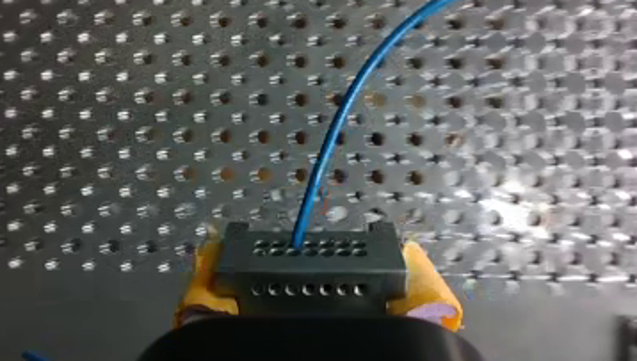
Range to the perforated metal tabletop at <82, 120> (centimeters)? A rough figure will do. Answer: Estimated at 28 cm.
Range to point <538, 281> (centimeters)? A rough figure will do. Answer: Estimated at 28 cm.
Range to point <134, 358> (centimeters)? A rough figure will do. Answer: Estimated at 28 cm.
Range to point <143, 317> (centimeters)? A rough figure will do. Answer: Estimated at 28 cm.
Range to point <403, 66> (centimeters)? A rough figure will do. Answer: Estimated at 28 cm.
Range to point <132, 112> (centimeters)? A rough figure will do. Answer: Estimated at 28 cm.
